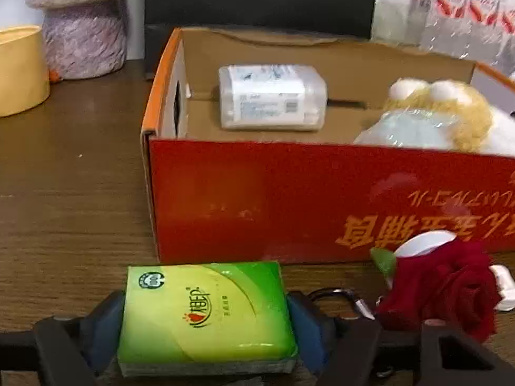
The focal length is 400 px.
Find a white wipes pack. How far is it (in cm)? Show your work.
Pixel: (271, 104)
Edge pixels: (219, 97), (327, 97)
Span in pixels = 327 - 219 = 108 px
Real span ≈ 8.5 cm
Distance = focal length × real span / span in pixels = 400 × 8.5 / 108 = 31.5 cm
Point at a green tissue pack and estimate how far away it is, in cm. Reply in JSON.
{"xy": [206, 318], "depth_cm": 13.8}
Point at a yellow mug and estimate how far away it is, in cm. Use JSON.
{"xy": [0, 71], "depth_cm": 32.4}
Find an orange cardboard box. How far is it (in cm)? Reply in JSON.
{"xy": [316, 197], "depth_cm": 16.4}
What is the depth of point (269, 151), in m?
0.149
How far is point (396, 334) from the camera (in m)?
0.094
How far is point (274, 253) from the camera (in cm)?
18.6
